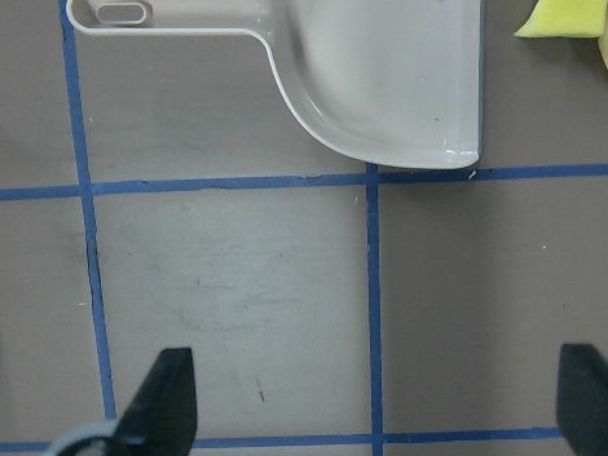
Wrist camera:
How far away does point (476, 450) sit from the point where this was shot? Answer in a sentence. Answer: The depth is 21.4 inches.
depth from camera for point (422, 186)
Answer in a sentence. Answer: It's about 19.4 inches away.
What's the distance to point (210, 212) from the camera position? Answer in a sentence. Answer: It's 20.0 inches away.
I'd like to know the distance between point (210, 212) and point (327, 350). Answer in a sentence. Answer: My estimate is 6.2 inches.
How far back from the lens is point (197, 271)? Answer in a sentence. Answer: I'd estimate 20.5 inches.
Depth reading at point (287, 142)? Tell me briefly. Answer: Roughly 19.3 inches from the viewpoint.
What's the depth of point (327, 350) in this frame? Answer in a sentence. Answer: Its depth is about 20.9 inches.
